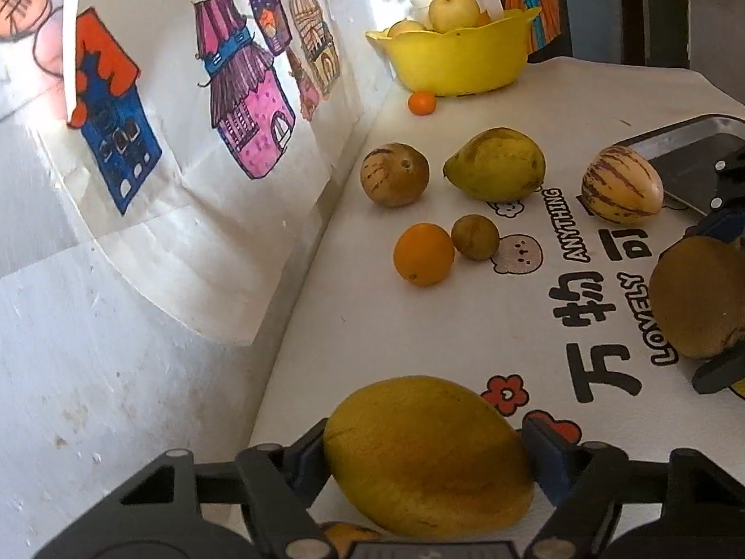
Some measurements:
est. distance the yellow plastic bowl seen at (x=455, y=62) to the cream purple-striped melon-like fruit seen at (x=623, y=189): 304 millimeters.
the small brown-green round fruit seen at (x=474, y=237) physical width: 29 millimeters.
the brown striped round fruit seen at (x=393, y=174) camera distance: 284 millimeters.
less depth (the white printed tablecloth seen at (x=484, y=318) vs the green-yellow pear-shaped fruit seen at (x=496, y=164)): The white printed tablecloth.
